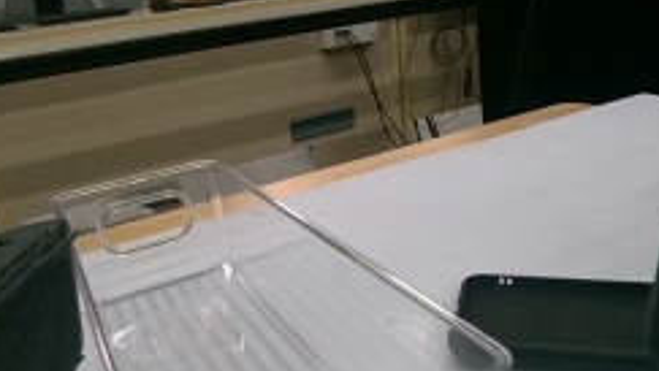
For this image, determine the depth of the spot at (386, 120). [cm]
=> Approximately 183.9 centimeters.
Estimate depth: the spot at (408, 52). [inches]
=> Roughly 71.6 inches.
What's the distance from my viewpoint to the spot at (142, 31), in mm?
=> Maybe 1385 millimeters.
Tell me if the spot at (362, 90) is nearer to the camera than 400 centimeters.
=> yes
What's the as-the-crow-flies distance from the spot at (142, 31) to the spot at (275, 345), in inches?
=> My estimate is 49.3 inches.
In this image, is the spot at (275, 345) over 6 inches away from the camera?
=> yes
